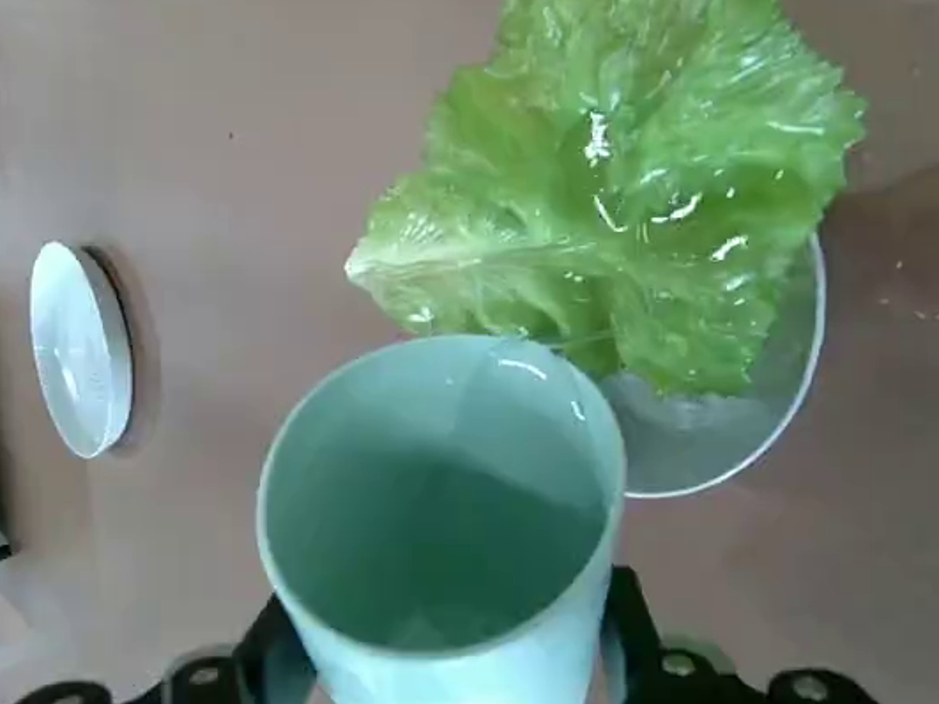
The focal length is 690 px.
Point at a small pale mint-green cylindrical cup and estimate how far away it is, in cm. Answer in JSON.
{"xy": [437, 549], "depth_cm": 17.0}
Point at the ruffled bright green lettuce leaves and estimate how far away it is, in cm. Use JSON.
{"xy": [623, 230], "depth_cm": 19.0}
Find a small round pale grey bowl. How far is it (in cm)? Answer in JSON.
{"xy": [731, 434], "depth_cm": 19.0}
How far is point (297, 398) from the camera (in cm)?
40.1
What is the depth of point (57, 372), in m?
0.62
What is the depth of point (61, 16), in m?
0.54
